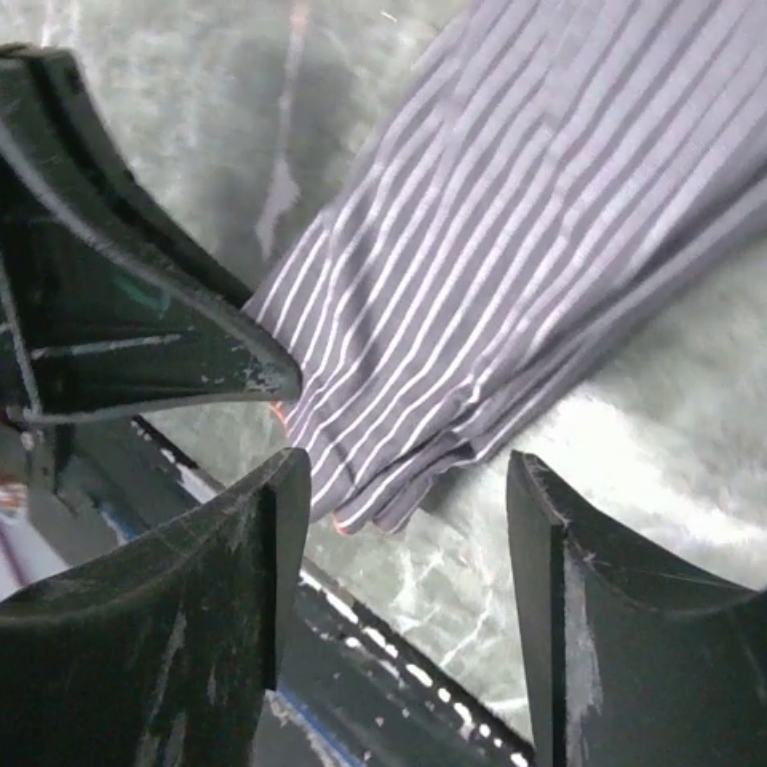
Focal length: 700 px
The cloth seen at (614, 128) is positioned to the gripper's right.
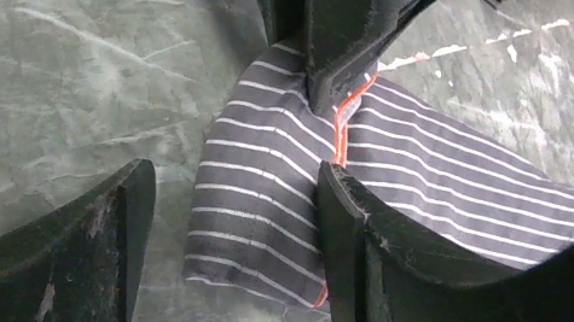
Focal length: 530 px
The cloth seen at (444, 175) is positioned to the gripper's right.
